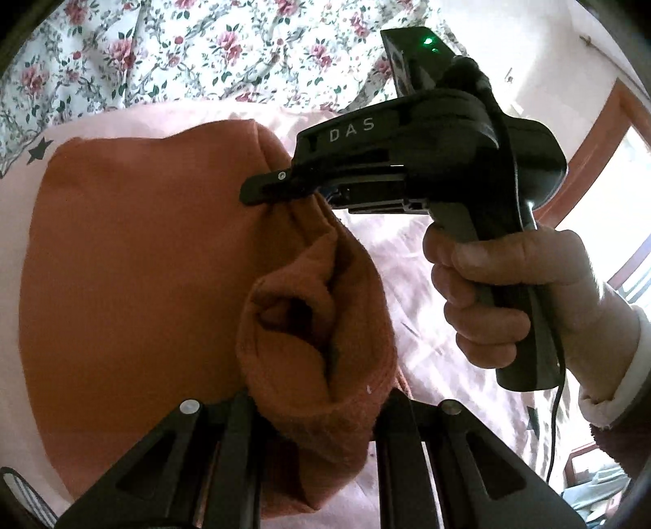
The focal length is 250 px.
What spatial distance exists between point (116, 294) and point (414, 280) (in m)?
0.243

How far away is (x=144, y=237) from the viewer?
0.130 m

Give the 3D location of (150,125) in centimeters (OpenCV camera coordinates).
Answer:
(-20.5, -17.8, 21.2)

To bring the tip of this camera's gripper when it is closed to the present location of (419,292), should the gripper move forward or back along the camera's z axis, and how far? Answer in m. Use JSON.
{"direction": "forward", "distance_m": 0.098}

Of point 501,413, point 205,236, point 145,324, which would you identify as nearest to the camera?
point 145,324

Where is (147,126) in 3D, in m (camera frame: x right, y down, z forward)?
(-0.208, -0.176, 0.209)

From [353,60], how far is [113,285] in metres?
0.468

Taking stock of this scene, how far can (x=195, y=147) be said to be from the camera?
0.167 metres

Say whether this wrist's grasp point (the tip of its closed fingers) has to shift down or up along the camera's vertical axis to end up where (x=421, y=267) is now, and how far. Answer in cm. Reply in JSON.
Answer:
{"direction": "up", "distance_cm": 4.1}

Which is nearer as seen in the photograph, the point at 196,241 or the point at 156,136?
the point at 196,241

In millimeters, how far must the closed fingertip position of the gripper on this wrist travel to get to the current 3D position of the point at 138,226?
136

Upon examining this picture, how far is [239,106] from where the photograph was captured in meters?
0.291

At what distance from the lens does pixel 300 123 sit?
12.79 inches

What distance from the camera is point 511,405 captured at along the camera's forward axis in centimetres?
20.6

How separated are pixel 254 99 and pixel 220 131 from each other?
0.634 feet

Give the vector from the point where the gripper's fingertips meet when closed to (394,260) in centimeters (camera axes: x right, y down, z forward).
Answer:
(7.2, -4.8, 10.6)

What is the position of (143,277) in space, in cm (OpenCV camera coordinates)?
(-10.4, 0.2, 12.2)

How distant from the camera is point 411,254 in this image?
0.815 feet

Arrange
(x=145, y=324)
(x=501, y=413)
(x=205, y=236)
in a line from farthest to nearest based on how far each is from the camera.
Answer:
(x=501, y=413) > (x=205, y=236) > (x=145, y=324)

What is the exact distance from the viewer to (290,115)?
329 millimetres

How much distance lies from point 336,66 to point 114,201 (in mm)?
393

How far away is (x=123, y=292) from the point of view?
11.3 centimetres

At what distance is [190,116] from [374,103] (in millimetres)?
341

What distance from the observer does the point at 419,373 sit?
0.615 ft

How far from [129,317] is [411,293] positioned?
0.733 ft

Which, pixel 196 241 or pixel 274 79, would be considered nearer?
pixel 196 241

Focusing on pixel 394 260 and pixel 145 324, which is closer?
pixel 145 324
